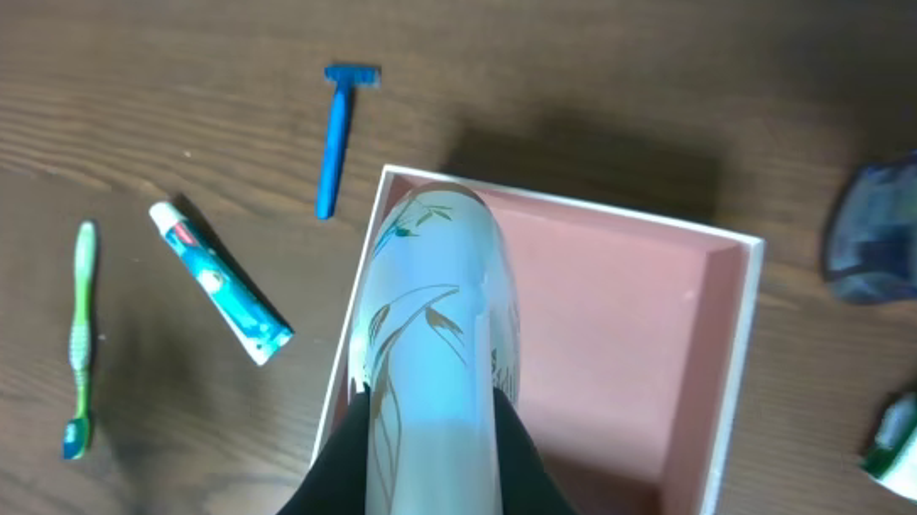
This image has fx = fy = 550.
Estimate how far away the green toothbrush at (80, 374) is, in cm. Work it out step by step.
Physical size ≈ 18.5 cm
Endpoints: (76, 459), (90, 221)
Size in pixels = √((90 - 76)² + (459 - 221)²) = 238 px
Depth = focal length × physical size / size in pixels = 550 × 18.5 / 238 = 42.8 cm
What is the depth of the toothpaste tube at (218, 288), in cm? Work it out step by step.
Physical size ≈ 14.4 cm
Endpoints: (151, 215), (277, 351)
Size in pixels = √((277 - 151)² + (351 - 215)²) = 185 px
Depth = focal length × physical size / size in pixels = 550 × 14.4 / 185 = 42.8 cm
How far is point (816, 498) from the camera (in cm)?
31.1
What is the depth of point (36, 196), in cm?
47.0
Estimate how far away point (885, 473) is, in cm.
28.1
